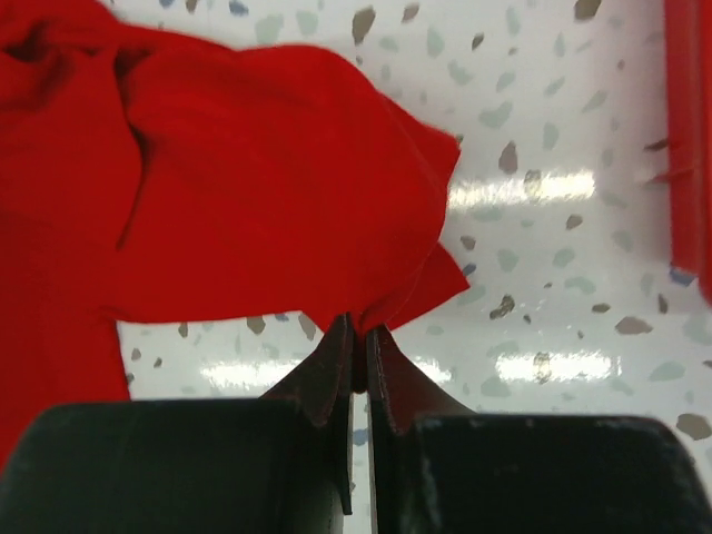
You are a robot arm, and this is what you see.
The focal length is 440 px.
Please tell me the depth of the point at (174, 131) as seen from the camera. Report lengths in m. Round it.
I'd estimate 0.30 m.
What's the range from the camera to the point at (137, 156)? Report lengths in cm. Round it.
I'd estimate 32 cm.
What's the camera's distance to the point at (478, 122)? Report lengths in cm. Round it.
The camera is 28 cm from the point at (478, 122).
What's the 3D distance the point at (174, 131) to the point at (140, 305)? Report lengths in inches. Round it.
Best guess: 5 in.
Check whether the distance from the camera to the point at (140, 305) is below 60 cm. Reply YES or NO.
YES
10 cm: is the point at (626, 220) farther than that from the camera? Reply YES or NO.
YES
